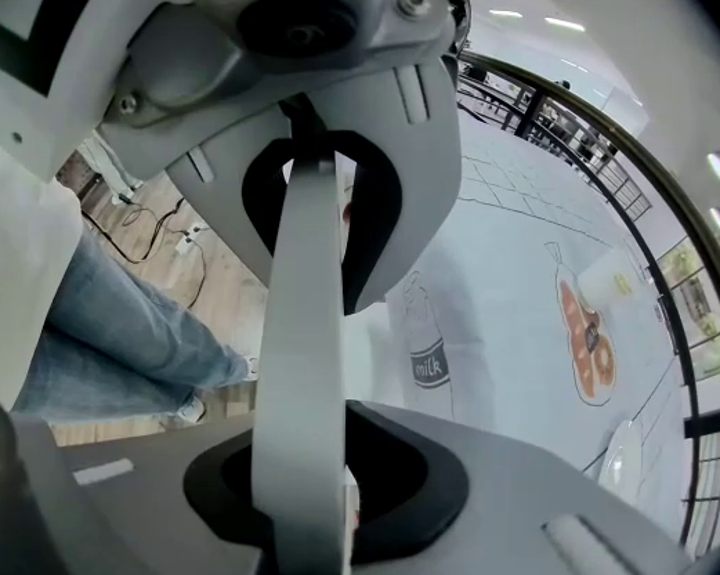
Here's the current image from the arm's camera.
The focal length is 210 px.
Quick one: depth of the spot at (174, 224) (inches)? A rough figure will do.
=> 39
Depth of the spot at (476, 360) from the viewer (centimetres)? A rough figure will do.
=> 15
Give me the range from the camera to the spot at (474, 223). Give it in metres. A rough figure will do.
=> 0.21
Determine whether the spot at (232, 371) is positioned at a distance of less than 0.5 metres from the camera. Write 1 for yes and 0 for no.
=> 0
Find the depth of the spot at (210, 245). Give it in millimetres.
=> 971
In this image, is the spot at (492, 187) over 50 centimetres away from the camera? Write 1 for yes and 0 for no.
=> 0
